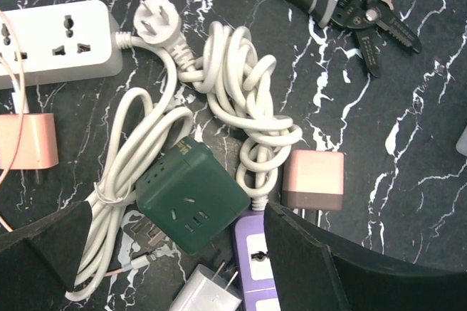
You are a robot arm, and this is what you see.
Q: Quick one, camera's view: which side of the white power strip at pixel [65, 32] is closer to the gripper, left or right?
A: Right
Q: Scanning the picture right to left like Arabic text, which would you reach first, the white power strip or the green cube adapter?
A: The green cube adapter
Q: If the photo is cropped starting at the lower edge, would the white power strip be removed before the green cube adapter?
A: No
